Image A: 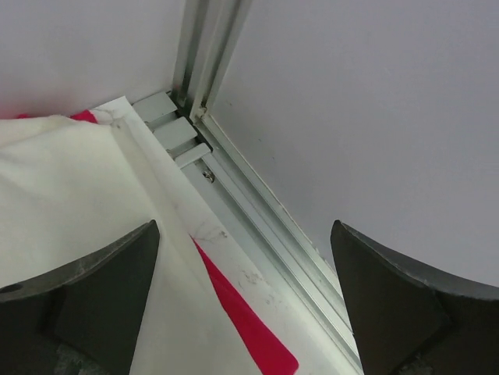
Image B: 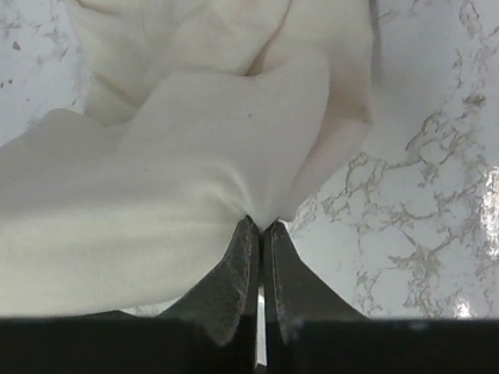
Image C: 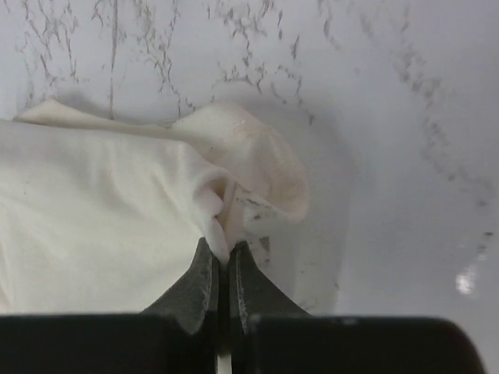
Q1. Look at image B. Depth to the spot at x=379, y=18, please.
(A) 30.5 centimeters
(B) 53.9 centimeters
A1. (A) 30.5 centimeters

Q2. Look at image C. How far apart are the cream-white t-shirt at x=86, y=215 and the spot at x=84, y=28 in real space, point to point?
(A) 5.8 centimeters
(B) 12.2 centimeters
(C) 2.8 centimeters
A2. (B) 12.2 centimeters

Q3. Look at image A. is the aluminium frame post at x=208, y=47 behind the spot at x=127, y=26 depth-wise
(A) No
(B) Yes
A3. (B) Yes

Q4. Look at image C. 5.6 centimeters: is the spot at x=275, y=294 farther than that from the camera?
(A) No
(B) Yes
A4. (B) Yes

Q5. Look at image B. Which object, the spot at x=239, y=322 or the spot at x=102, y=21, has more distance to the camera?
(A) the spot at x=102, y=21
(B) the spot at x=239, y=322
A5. (A) the spot at x=102, y=21

